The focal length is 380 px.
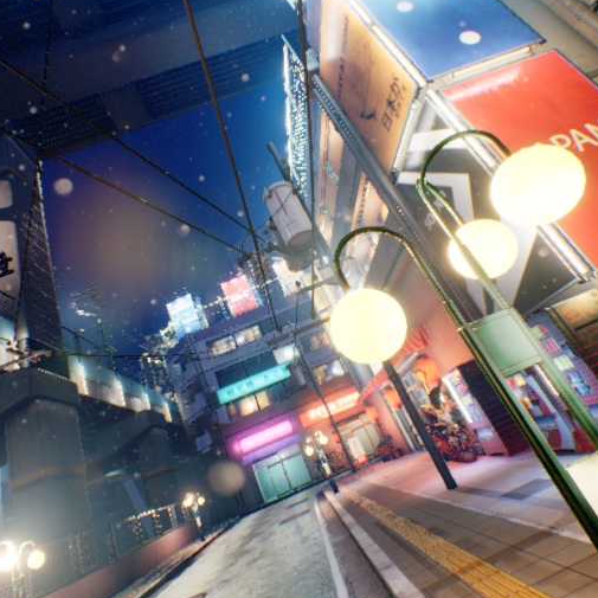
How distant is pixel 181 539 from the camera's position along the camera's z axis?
20932 millimetres

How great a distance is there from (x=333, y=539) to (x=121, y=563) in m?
10.4

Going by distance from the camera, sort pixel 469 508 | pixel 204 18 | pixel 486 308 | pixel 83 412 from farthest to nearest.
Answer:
pixel 83 412 → pixel 204 18 → pixel 486 308 → pixel 469 508

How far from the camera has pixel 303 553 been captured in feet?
28.2

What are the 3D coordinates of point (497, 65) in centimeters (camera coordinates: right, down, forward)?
(395, -467, 777)

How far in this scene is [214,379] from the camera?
3388cm

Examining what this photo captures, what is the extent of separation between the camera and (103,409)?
2438cm

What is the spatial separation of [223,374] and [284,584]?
28731mm

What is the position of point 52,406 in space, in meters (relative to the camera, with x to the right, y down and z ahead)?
(-10.92, 4.76, 16.14)

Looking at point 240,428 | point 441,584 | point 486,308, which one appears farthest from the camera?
point 240,428

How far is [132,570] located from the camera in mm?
14761

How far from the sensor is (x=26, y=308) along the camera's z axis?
17.2 m

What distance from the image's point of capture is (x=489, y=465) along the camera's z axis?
834 cm

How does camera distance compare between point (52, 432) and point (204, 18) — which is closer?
point (52, 432)

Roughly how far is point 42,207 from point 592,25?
2647cm

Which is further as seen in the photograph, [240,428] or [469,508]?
[240,428]

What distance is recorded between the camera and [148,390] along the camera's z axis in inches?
1259

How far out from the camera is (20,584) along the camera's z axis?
7.44 m

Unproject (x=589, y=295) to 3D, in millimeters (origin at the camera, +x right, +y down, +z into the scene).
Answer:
(4238, -60, 5888)

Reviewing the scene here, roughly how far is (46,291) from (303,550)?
18.2m

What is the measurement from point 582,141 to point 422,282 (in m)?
5.34

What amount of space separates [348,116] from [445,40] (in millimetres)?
3205

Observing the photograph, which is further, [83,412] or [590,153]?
[83,412]
